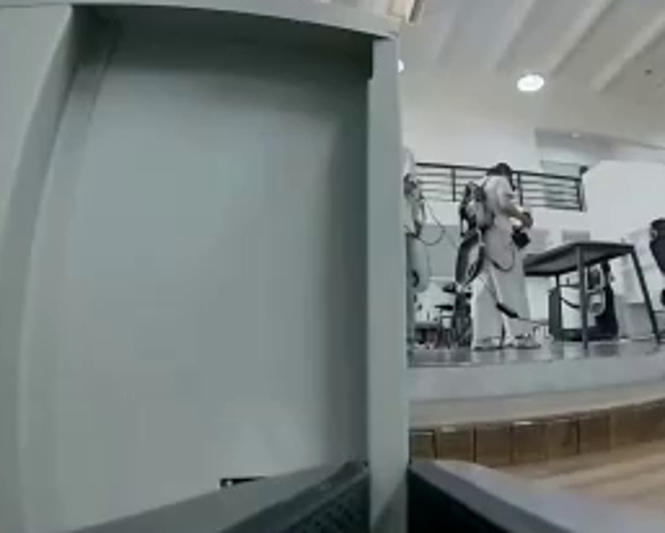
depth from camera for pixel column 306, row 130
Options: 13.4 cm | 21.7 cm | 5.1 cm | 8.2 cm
13.4 cm

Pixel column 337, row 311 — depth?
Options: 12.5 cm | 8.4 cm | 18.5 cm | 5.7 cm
12.5 cm

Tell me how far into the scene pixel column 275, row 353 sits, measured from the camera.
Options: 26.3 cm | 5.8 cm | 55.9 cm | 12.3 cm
12.3 cm

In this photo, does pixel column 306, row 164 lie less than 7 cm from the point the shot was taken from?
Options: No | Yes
No

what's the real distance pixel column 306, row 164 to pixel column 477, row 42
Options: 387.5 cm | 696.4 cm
696.4 cm

